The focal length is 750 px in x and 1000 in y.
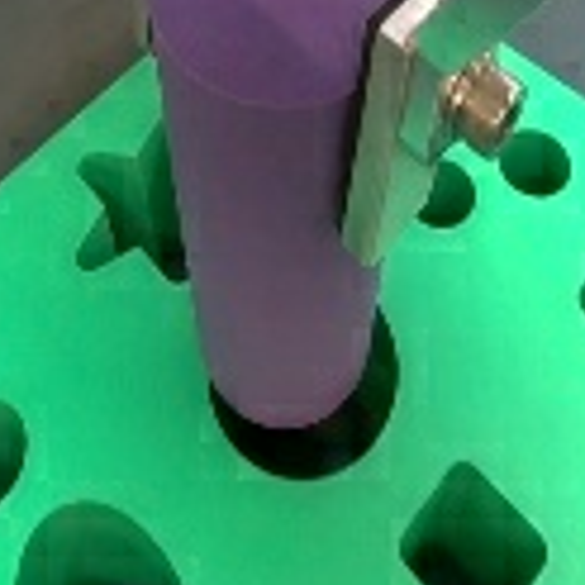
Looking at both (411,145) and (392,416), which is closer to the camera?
(411,145)

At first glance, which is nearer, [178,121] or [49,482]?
[178,121]

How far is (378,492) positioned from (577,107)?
122 mm

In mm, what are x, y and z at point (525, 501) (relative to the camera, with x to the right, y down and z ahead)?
(56, 38, 189)

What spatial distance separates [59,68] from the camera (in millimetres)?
283

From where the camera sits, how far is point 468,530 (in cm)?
20.9

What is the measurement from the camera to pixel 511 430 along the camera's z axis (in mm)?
197

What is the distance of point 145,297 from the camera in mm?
219

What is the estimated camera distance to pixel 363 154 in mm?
120

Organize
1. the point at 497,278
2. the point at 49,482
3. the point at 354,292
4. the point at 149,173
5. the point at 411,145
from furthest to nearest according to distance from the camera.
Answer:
the point at 149,173 > the point at 497,278 > the point at 49,482 > the point at 354,292 > the point at 411,145

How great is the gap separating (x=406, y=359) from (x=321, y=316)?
2.31 inches

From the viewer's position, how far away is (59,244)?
22.9cm

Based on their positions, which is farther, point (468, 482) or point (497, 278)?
point (497, 278)

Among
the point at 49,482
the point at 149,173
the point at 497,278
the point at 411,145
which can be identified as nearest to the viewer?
the point at 411,145

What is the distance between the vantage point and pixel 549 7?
0.345 m

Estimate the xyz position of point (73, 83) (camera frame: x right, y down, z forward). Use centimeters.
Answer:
(-8.7, -6.2, 28.6)

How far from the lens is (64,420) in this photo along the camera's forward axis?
0.201m

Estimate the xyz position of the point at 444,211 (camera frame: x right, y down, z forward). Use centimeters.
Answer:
(4.9, -2.0, 24.8)

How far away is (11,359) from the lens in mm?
210

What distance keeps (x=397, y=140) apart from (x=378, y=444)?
0.095 m

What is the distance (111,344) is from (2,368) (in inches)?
1.26

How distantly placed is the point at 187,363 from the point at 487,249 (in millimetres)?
91

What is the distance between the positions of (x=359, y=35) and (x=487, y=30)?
2.0 cm
